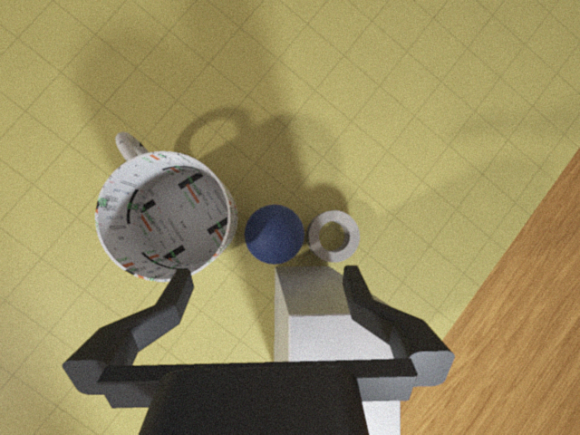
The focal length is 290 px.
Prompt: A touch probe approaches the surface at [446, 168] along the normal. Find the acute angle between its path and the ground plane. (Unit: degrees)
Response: 90°

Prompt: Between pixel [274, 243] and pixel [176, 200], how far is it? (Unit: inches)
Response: 4.5 inches

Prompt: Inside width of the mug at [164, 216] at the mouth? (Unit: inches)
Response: 3.7 inches

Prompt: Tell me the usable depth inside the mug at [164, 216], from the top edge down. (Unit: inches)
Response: 2.9 inches

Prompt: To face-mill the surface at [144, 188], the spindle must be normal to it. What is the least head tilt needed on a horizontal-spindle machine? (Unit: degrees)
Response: 2°

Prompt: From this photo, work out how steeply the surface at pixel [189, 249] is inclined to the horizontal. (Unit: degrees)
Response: 0°

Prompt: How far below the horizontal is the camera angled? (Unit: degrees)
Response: 84°

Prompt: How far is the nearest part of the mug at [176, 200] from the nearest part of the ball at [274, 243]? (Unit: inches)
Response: 0.4 inches

